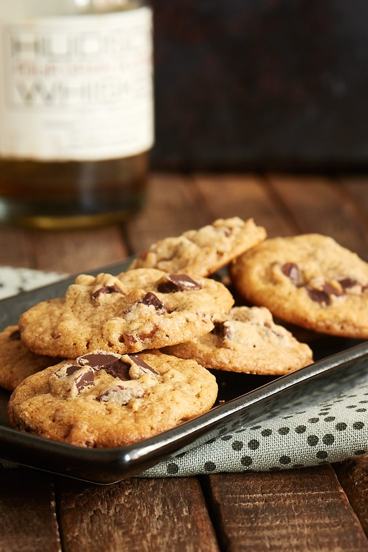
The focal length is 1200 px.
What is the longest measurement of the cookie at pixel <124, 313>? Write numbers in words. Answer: eight centimetres
